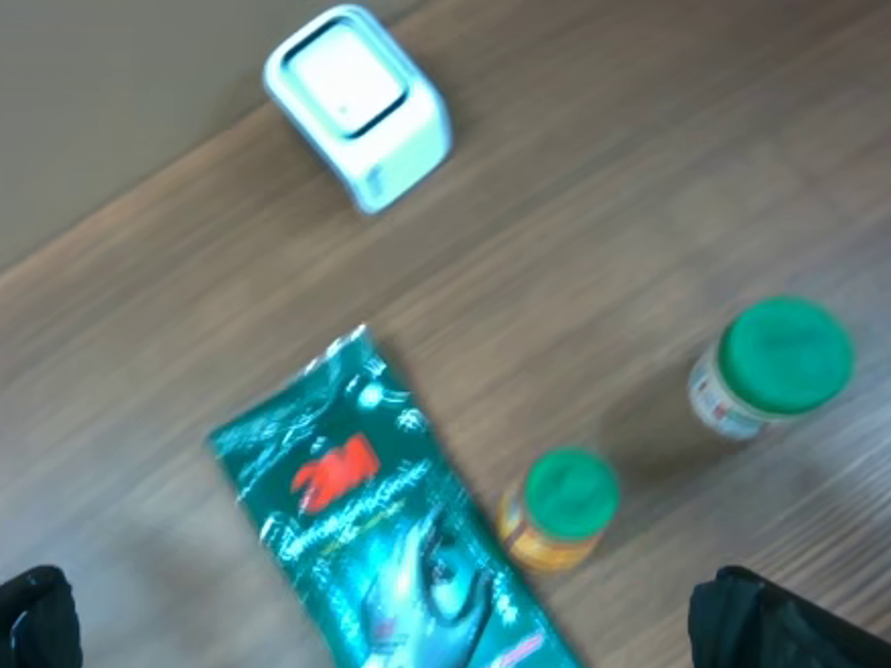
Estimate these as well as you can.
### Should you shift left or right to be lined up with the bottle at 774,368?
For the bottle at 774,368, it's right.

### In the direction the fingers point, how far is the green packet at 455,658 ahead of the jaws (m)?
Roughly 0.212 meters.

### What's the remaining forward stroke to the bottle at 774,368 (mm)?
256 millimeters from the fingertips.

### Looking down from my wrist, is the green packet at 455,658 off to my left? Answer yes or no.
No.

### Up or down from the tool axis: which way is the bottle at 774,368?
For pointing at the bottle at 774,368, the required vertical shift in the gripper's frame is down.

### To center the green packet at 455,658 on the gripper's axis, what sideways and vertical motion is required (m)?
The gripper should go 0.037 meters right and 0.266 meters down.

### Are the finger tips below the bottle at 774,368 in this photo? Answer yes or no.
Yes.

